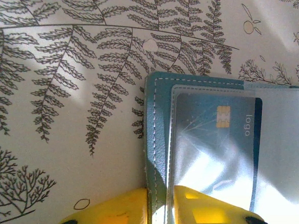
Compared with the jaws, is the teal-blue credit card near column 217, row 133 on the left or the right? For the teal-blue credit card near column 217, row 133, it's right.
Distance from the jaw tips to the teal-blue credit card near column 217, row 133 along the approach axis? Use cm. About 1.9 cm, forward only.
